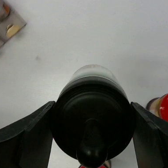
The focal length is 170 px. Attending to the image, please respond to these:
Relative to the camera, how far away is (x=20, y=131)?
3.32 inches

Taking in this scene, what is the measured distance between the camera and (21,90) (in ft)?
1.53

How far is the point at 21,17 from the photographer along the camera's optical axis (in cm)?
50.5

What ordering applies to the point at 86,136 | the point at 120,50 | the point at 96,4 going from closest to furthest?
the point at 86,136 < the point at 120,50 < the point at 96,4

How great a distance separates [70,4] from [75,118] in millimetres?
456

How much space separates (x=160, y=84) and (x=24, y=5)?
1.453 feet

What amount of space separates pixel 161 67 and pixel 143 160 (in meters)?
0.38

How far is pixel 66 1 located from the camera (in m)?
0.50

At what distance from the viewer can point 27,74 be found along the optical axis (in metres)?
0.47

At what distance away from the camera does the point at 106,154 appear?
85 mm

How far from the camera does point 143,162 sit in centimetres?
10.3

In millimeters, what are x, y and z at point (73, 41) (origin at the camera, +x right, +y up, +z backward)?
(-27, 117, -474)

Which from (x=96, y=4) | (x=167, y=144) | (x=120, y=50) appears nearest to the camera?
(x=167, y=144)

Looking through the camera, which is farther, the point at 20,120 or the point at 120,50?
the point at 120,50

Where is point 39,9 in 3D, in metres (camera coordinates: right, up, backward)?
(-0.130, 0.215, -0.503)

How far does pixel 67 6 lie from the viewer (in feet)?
1.62

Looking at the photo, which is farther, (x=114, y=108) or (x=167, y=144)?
(x=114, y=108)

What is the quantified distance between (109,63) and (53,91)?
163 millimetres

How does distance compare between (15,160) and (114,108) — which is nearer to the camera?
(15,160)

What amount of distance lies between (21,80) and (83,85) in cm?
39.8

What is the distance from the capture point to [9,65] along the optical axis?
0.48m

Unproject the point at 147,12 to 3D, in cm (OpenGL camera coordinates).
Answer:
(17.3, 19.8, -46.3)

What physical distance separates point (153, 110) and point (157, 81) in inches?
4.49
